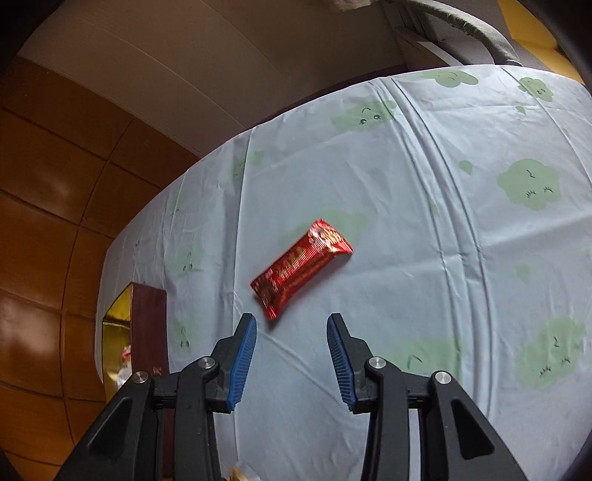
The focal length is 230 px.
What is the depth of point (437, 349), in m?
0.11
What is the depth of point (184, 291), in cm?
25.2
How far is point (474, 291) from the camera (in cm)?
10.4
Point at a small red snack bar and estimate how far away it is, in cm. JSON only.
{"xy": [315, 249], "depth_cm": 15.4}
